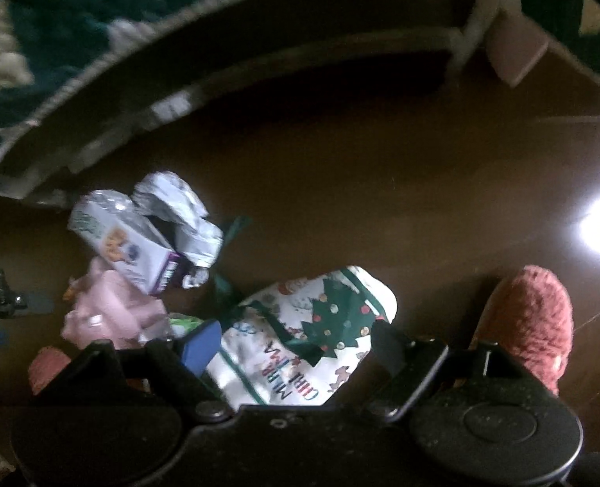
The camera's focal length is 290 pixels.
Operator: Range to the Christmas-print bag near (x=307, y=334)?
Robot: Around 21.6 centimeters.
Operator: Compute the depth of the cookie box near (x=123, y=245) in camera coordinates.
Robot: 25.6 centimeters from the camera.
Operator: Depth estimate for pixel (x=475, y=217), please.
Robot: Pixel (x=475, y=217) sits about 27.6 centimeters away.
